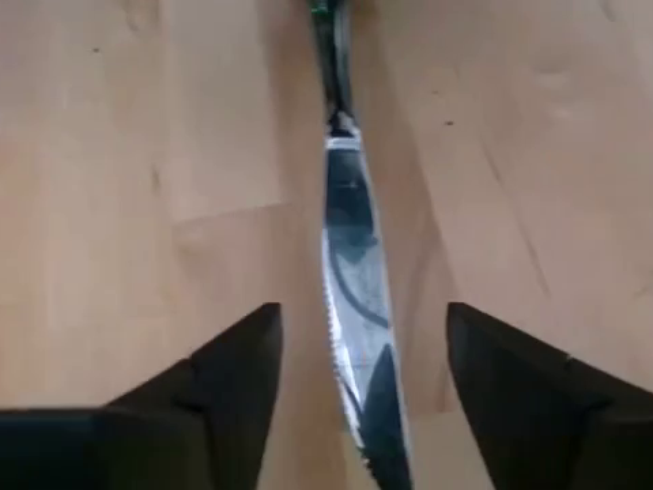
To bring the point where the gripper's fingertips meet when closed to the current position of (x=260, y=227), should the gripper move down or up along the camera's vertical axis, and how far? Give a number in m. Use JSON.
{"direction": "up", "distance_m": 0.026}

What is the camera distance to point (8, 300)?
0.151 meters

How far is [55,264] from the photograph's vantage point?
15.5cm

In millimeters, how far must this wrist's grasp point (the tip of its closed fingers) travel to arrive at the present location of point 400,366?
40

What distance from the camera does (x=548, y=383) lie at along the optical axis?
64mm

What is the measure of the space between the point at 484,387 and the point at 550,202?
103 mm

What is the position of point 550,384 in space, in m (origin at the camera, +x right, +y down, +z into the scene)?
(0.033, 0.020, 0.063)

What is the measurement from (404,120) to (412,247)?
53 millimetres

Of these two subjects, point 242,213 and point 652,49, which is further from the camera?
point 652,49

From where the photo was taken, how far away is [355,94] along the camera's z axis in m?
0.177

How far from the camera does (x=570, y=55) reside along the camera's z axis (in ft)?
0.602

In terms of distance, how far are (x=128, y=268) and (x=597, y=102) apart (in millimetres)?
191

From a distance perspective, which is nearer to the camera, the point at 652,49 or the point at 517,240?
the point at 517,240

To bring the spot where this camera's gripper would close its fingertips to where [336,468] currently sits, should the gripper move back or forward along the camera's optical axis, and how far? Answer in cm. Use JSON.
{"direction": "forward", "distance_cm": 2.3}

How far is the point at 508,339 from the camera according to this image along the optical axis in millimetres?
80

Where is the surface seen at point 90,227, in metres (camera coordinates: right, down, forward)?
(-0.086, -0.006, 0.159)

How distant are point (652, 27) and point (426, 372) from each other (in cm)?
17.9

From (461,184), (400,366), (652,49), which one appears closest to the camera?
(400,366)

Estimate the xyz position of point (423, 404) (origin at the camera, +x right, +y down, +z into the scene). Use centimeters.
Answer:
(3.1, 5.0, 13.8)

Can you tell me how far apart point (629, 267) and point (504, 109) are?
0.074m

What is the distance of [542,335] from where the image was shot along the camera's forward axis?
145mm

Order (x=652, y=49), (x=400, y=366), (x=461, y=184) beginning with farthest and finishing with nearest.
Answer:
(x=652, y=49) → (x=461, y=184) → (x=400, y=366)

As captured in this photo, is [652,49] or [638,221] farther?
[652,49]

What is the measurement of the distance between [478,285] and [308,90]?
0.329 ft

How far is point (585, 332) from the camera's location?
0.145 metres

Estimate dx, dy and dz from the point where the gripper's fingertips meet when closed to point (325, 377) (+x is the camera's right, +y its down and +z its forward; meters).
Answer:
(-0.010, 0.023, 0.032)

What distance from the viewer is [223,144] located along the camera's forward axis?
6.69 inches
